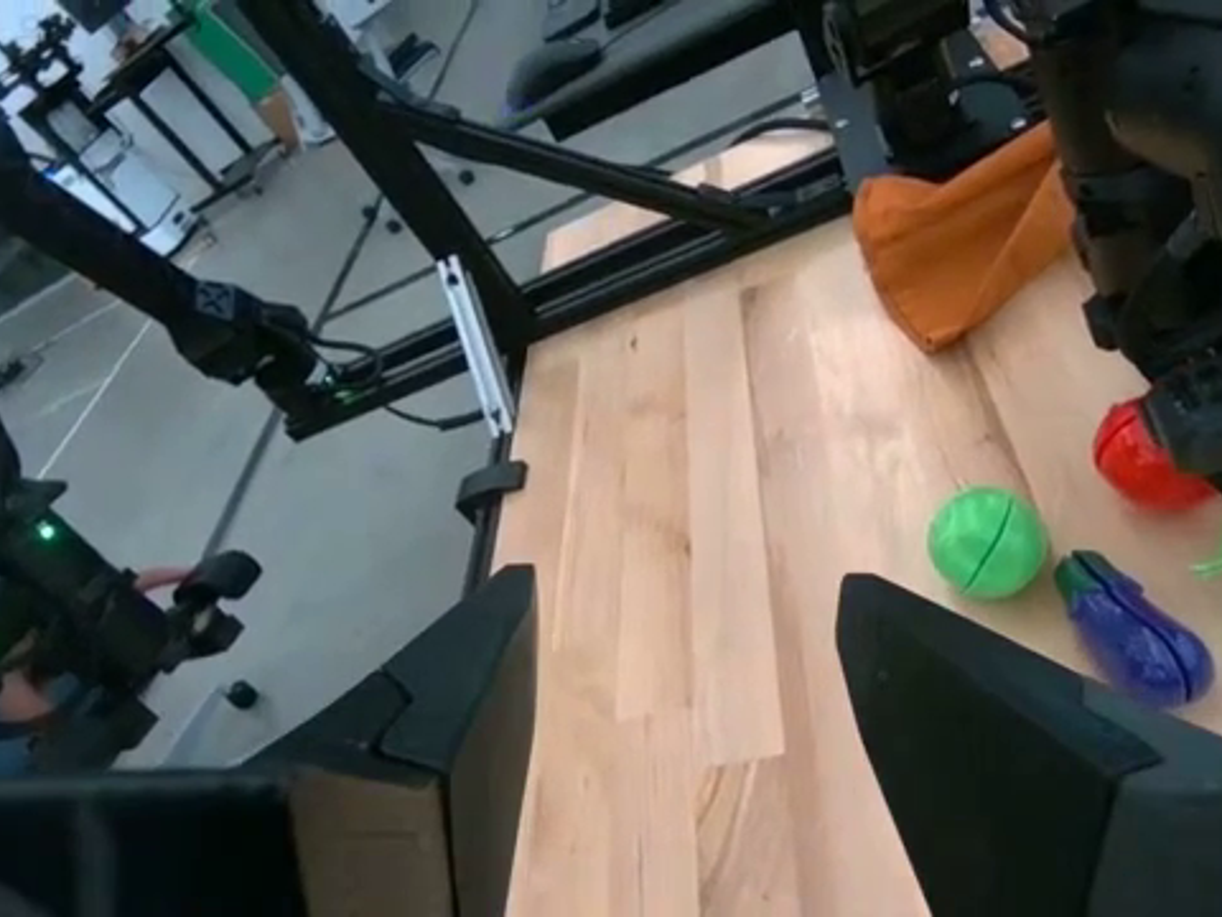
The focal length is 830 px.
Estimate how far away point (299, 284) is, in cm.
377.4
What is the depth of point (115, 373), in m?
4.29
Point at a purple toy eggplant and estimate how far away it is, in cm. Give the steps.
Pixel: (1154, 661)
Edges: (1098, 665), (1151, 607)
Apparent size = sqrt((1151 - 1098)**2 + (665 - 607)**2) = 79 px
True size ~ 3.0 cm
Depth = focal length * true size / apparent size = 830 * 3.0 / 79 = 31.5 cm
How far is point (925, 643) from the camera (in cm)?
8.5
